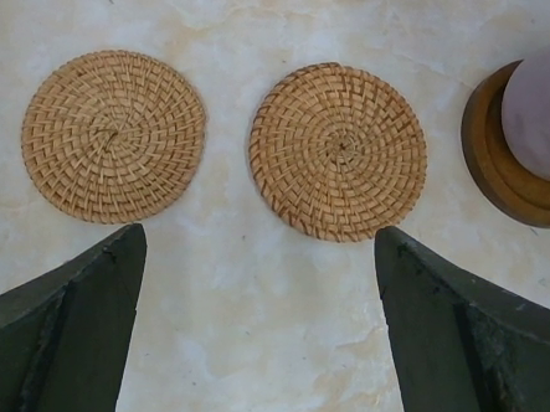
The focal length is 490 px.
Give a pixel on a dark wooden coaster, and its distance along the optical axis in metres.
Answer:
(505,170), 0.298 metres

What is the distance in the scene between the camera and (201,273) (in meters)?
0.265

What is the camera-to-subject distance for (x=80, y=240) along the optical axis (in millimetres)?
255

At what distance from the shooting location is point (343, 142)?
0.286 m

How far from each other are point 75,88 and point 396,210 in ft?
0.640

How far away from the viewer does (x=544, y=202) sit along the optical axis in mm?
299

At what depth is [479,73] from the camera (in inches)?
12.45

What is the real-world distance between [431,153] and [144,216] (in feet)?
0.577

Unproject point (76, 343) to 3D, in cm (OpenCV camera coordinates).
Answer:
(-4.0, 2.7, 9.6)

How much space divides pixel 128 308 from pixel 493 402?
92 mm

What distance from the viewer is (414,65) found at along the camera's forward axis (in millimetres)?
309

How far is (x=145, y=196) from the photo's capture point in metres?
0.261

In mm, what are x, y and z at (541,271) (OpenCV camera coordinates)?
(163, 39, 302)

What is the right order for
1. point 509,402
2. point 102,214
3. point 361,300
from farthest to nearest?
point 361,300
point 102,214
point 509,402

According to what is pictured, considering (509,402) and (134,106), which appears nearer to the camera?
(509,402)

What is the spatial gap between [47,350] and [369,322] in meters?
0.219

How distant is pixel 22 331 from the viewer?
75 mm

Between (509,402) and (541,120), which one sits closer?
(509,402)
